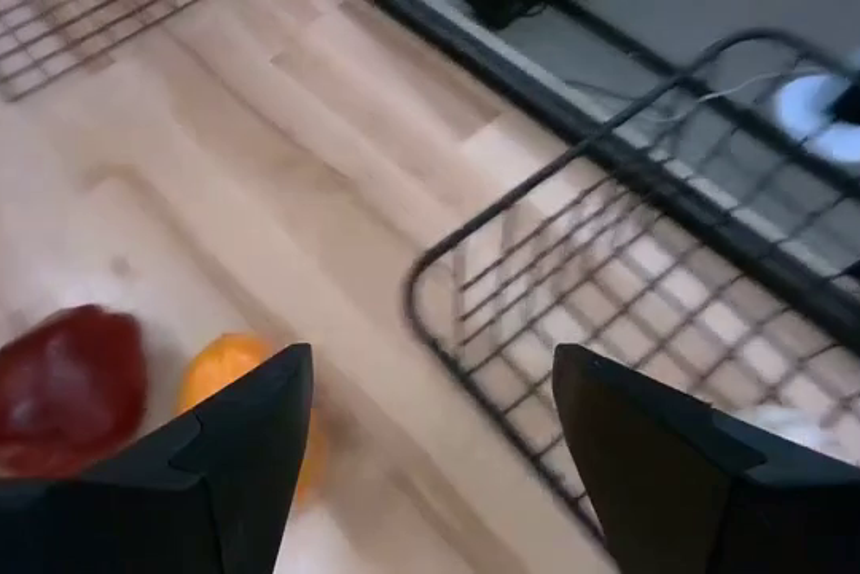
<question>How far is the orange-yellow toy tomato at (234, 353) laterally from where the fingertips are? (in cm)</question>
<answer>8.7 left</answer>
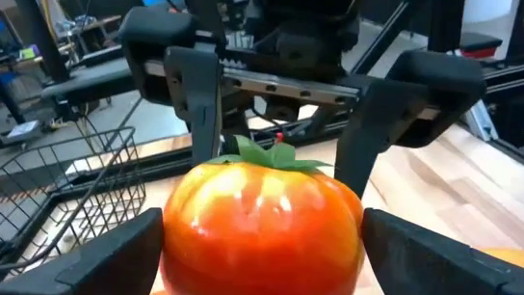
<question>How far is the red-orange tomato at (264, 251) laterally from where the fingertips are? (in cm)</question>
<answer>0.2 left</answer>
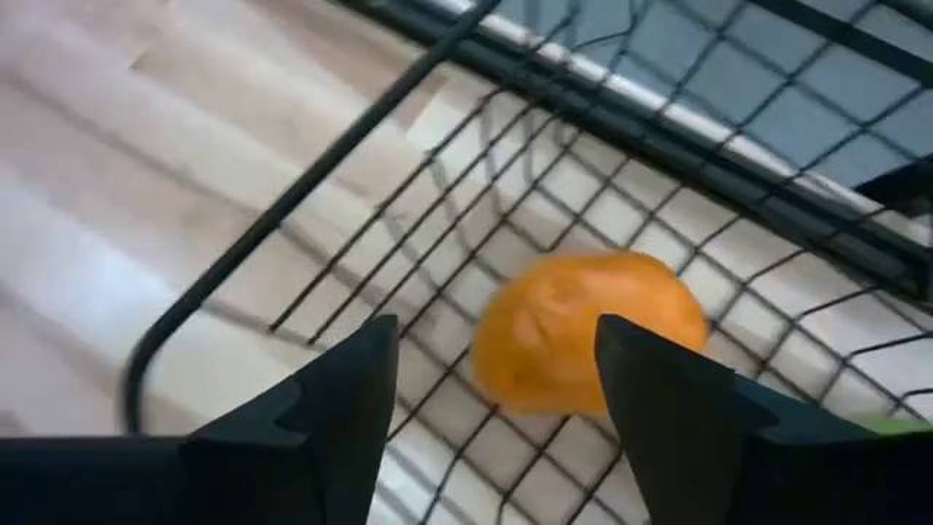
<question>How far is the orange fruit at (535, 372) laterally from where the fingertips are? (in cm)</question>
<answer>1.5 right</answer>
